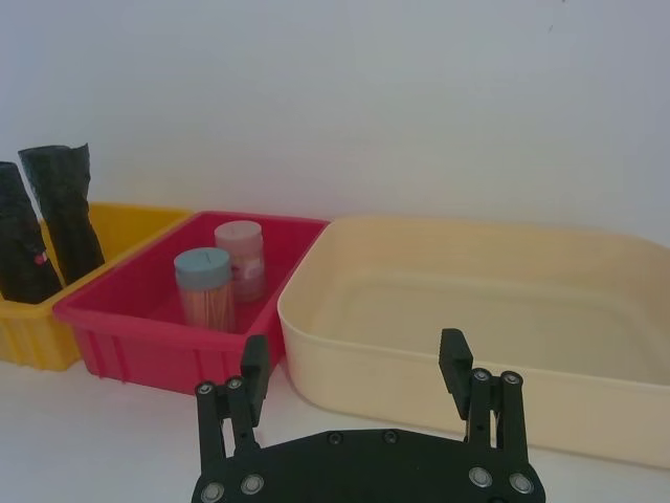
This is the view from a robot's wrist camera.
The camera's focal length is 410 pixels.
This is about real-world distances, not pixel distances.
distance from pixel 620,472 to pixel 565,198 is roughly 29 cm
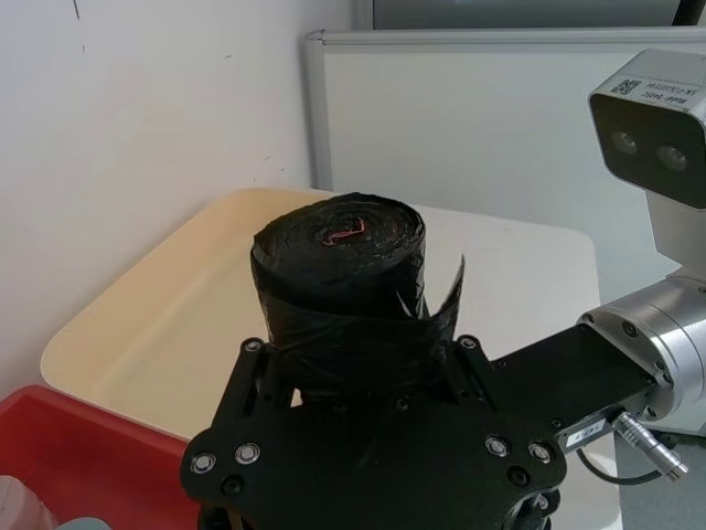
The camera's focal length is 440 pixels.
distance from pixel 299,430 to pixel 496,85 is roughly 84 cm
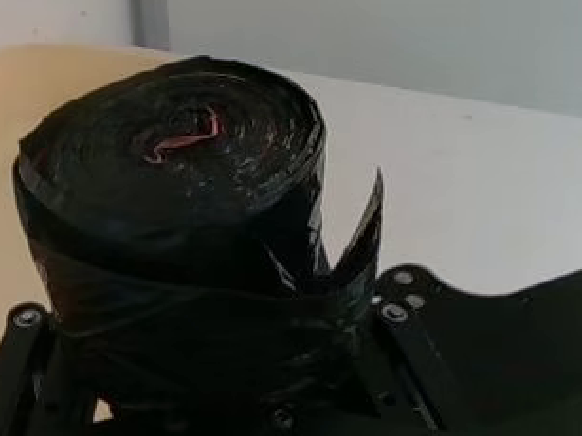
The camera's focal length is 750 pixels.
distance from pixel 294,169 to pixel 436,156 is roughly 62 cm
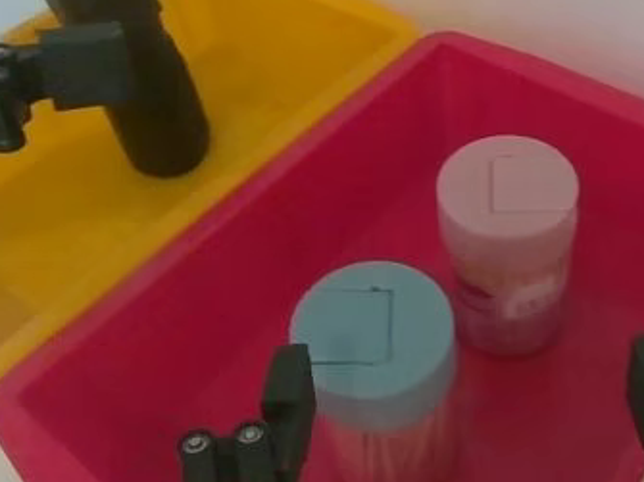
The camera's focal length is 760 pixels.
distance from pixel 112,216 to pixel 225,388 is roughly 13 cm
